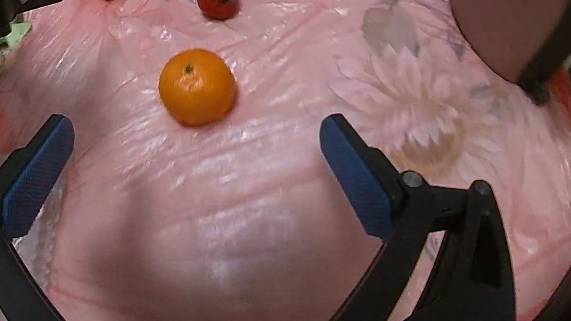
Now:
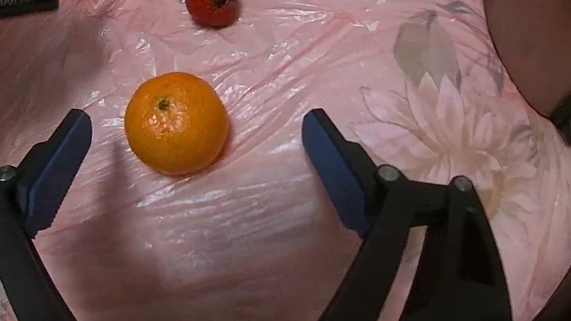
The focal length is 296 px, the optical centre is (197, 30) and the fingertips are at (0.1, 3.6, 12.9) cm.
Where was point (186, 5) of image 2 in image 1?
[197, 3]
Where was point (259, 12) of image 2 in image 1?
[254, 6]
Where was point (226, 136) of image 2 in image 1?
[234, 94]
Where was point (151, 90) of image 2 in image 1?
[178, 61]
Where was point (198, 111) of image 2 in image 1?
[214, 72]
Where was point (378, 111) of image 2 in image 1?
[348, 72]
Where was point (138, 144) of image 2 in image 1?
[171, 98]
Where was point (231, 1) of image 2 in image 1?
out of view
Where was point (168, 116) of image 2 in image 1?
[193, 76]
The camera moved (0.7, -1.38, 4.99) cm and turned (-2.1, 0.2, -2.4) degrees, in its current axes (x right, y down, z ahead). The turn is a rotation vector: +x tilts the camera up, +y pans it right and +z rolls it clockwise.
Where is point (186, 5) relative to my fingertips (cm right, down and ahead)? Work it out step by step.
In image 1: (197, 3)
Lens distortion: small
With the camera's turn undone = (197, 3) rotated by (2.1, -0.2, 2.4) degrees = (197, -8)
Parallax in y = -8 - 5 = -13 px
Pixels from centre = -8 - 30 = -38 px
Depth = (focal length * move down - pixels from centre * move ahead) / parallax = (296 * (-1.38) - (-38) * 4.99) / (-13) = (-408.48 - (-189.62)) / (-13) = -218.86 / (-13) = 16.8 cm
Right of the camera = (x - centre x) * depth / focal length = (186 - 197) * 16.8 / 296 = -0.6 cm
Down from the camera = (y - centre y) * depth / focal length = (5 - 30) * 16.8 / 296 = -1.4 cm
From the fingertips = (right, down, depth) - fingertips = (-0.6, -1.4, 16.8) - (0.1, 3.6, 12.9) = (-0.7, -5.0, 3.9) cm
Is that point where the fingertips would close? no
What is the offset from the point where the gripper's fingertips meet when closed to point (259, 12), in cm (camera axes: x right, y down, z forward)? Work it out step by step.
In image 1: (254, 6)
Lens distortion: small
With the camera's turn undone = (254, 6) rotated by (2.1, -0.2, 2.4) degrees = (254, -3)
Parallax in y = -3 - 12 = -15 px
Pixels from centre = -3 - 30 = -33 px
Depth = (focal length * move down - pixels from centre * move ahead) / parallax = (296 * (-1.38) - (-33) * 4.99) / (-15) = (-408.48 - (-164.67)) / (-15) = -243.81 / (-15) = 16.3 cm
Right of the camera = (x - centre x) * depth / focal length = (259 - 197) * 16.3 / 296 = 3.4 cm
Down from the camera = (y - centre y) * depth / focal length = (12 - 30) * 16.3 / 296 = -1.0 cm
From the fingertips = (right, down, depth) - fingertips = (3.4, -1.0, 16.3) - (0.1, 3.6, 12.9) = (3.3, -4.6, 3.4) cm
Is that point where the fingertips would close? no
